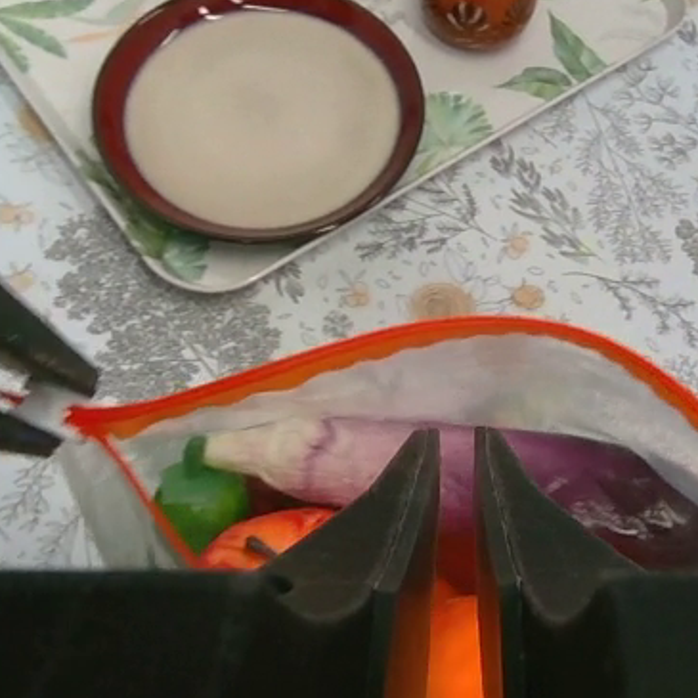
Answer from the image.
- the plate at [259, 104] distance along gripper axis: 34.7cm
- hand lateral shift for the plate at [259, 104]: Left: 13.0cm
